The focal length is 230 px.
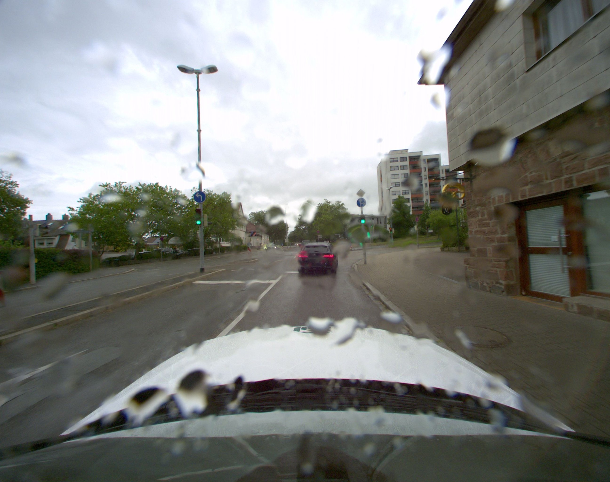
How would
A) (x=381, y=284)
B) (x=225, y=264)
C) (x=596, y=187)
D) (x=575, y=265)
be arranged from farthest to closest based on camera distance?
(x=225, y=264)
(x=381, y=284)
(x=575, y=265)
(x=596, y=187)

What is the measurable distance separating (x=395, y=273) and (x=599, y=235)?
19.1 ft

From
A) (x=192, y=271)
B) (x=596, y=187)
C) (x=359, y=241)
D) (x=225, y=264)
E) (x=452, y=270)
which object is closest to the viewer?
(x=596, y=187)

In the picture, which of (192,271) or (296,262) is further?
(192,271)

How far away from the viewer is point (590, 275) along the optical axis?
3.90 meters

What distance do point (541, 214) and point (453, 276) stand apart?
12.2ft

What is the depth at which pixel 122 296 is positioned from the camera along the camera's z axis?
6253mm

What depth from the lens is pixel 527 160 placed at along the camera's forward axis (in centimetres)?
452

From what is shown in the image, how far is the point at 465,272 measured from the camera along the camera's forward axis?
6.25m

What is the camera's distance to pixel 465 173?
6.25m

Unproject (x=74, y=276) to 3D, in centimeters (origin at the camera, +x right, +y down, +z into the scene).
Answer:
(-450, 71, 437)

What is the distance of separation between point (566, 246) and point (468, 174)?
8.93 feet

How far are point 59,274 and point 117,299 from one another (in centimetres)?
186

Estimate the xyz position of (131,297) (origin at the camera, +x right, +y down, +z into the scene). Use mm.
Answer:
(-4751, 1525, 6093)

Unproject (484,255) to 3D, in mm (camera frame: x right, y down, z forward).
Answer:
(4389, 382, 5728)

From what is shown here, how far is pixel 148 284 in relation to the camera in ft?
26.2

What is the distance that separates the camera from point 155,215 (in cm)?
3200

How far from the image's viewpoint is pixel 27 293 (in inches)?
157

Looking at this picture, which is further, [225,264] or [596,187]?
[225,264]

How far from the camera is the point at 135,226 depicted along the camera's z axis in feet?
115

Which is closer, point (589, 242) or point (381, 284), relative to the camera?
point (589, 242)

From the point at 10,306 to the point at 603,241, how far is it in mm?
9859

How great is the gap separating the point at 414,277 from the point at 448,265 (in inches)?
127
